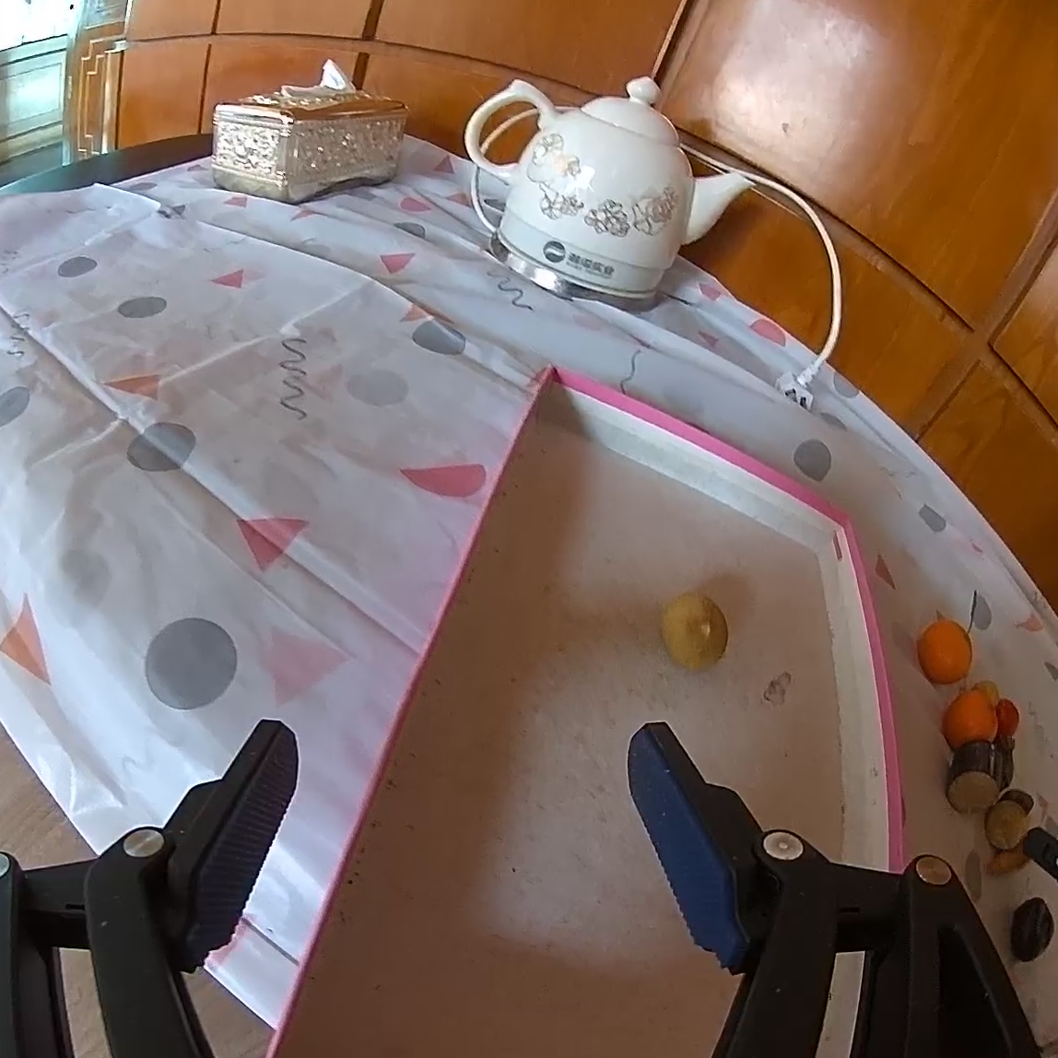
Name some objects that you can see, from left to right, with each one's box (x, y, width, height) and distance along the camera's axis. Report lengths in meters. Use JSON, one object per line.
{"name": "ornate tissue box", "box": [212, 61, 195, 142], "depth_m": 0.366}
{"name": "white floral electric kettle", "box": [464, 77, 286, 228], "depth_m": 0.334}
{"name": "kettle base", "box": [487, 235, 174, 77], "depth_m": 0.399}
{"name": "round yellow-brown object", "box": [661, 593, 68, 77], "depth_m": 0.192}

